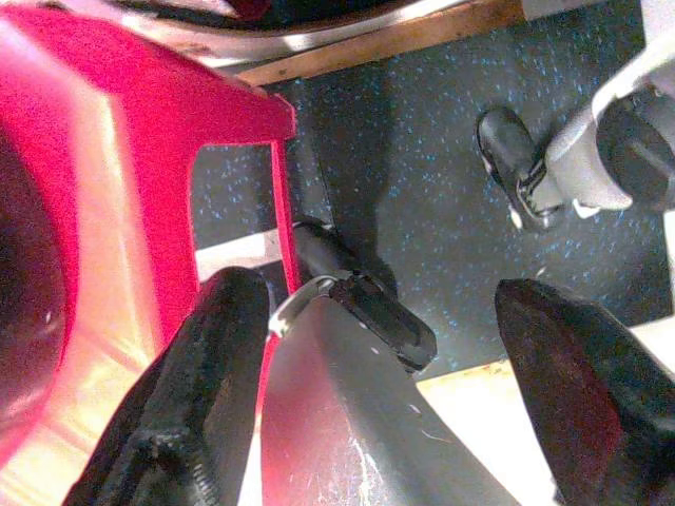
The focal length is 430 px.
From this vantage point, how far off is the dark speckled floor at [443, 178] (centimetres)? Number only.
63.6

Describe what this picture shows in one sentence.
Two dark gripper fingers and a scuffed grey part reach over a dark floor with blue specks, with a bright red, stool-like object on the left and a pale object with a black, caster-like foot on the right.

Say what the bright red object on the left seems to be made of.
It seems to be made of smooth, shiny plastic.

